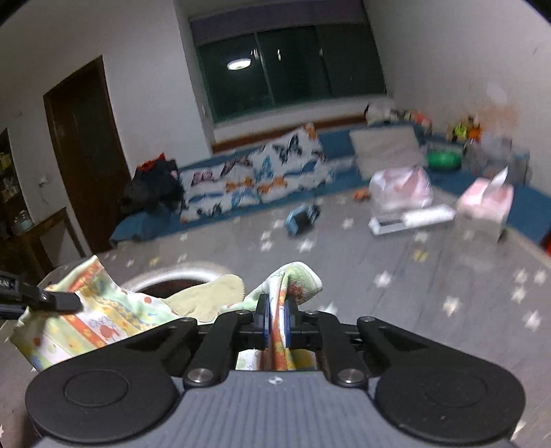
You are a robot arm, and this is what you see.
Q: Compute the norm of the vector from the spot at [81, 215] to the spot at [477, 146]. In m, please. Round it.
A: 3.53m
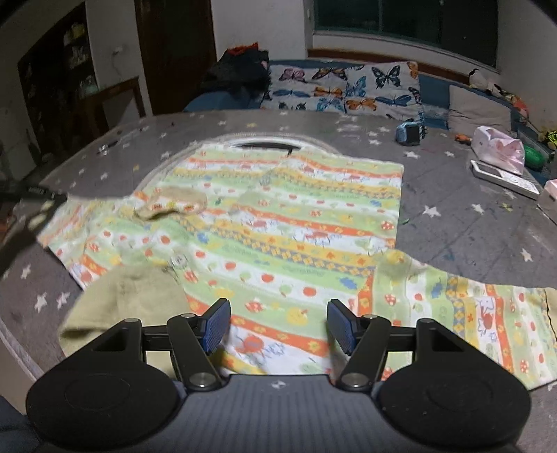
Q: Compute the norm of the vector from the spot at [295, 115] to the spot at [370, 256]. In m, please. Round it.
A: 0.46m
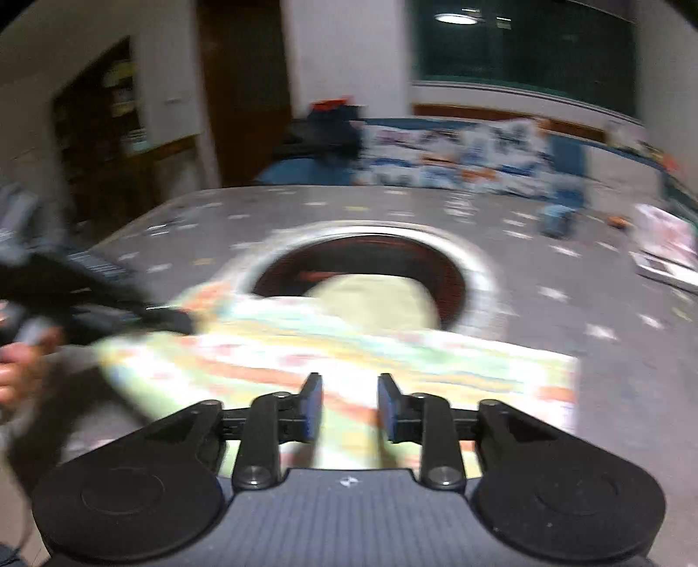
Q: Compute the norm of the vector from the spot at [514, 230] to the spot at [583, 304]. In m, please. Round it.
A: 0.18m
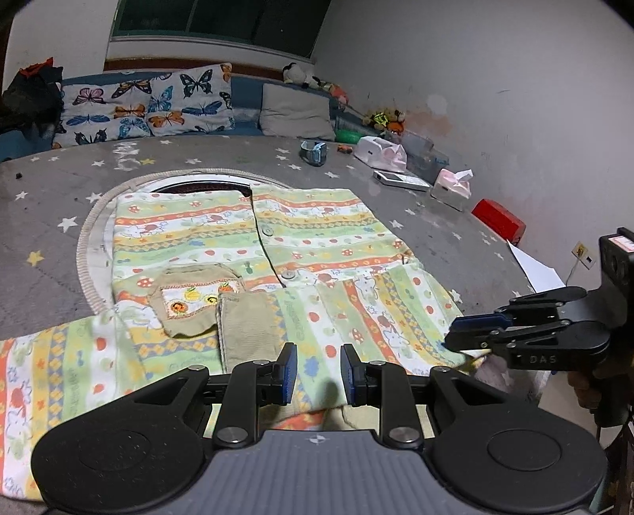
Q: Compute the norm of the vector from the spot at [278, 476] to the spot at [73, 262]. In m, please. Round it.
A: 0.26m
